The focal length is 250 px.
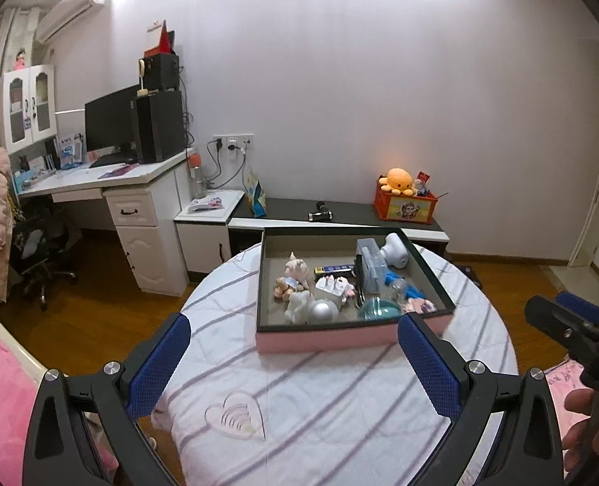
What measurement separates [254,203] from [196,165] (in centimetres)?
42.8

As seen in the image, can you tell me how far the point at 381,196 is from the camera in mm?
1303

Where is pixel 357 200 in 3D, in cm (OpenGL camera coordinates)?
(35.3, 26.0, -149.5)

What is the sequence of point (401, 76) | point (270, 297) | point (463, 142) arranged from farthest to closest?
point (463, 142), point (401, 76), point (270, 297)

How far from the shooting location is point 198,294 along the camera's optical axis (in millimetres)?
389

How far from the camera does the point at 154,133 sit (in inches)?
39.12

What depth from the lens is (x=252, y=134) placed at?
4.312 ft

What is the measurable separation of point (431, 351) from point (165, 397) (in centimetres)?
30.9

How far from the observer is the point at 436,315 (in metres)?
0.298

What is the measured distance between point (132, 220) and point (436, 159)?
173.8 cm

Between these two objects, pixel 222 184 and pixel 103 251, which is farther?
pixel 103 251

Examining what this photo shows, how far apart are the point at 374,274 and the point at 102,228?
2.329 metres

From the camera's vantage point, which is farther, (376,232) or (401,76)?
(401,76)

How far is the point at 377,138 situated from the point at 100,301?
1948mm

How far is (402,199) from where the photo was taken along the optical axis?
4.080ft

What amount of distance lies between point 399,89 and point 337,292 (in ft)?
4.317

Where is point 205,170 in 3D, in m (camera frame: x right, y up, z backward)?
(-0.577, 0.449, -1.419)

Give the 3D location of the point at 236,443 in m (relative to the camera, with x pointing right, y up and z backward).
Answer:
(-0.065, -0.212, -0.196)

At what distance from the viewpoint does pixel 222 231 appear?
121.3 centimetres

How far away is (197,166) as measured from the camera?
129.9 centimetres

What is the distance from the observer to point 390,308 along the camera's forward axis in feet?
1.028

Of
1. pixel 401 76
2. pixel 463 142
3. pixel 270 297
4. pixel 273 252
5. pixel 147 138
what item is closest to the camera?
pixel 270 297

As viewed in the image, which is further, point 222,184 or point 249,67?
point 222,184
